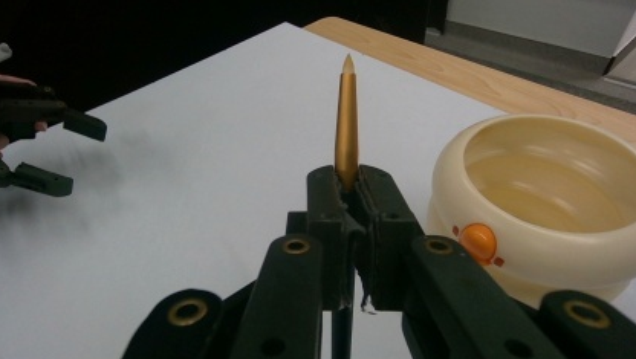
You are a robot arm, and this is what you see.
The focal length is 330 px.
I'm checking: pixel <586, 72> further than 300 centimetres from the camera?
Nope.

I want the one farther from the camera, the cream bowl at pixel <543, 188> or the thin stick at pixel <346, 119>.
The cream bowl.

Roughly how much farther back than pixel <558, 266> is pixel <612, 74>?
121 centimetres.

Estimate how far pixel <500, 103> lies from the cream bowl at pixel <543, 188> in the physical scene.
21 centimetres.

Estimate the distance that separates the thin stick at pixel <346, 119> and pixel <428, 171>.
21 centimetres.

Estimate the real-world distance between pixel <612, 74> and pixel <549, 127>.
163 centimetres.

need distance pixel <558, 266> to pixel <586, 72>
167 centimetres.

